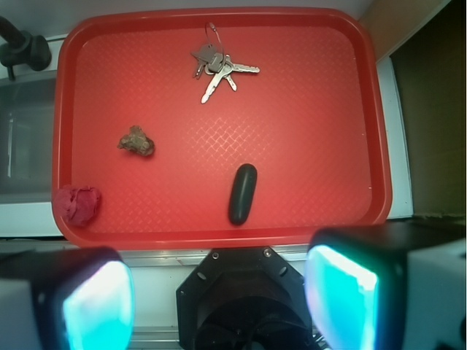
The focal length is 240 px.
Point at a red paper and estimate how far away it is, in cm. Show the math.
Position in the image: (76, 205)
Opposite edges: (74, 226), (77, 188)
Apparent size = sqrt((77 - 74)^2 + (226 - 188)^2) = 38 px
Physical size: about 4.2 cm
Distance = focal length * physical size / apparent size = 240 * 4.2 / 38 = 26.5 cm
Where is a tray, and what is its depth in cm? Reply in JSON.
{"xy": [368, 110], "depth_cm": 29.5}
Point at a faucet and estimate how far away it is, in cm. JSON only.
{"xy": [21, 47], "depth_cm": 28.3}
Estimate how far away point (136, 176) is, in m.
0.294
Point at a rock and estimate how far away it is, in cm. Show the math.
Position in the image: (136, 141)
Opposite edges: (124, 135), (154, 145)
Apparent size = sqrt((154 - 124)^2 + (145 - 135)^2) = 32 px
Physical size: about 3.5 cm
Distance = focal length * physical size / apparent size = 240 * 3.5 / 32 = 26.2 cm
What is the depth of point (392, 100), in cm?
30.9
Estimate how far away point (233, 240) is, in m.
0.272
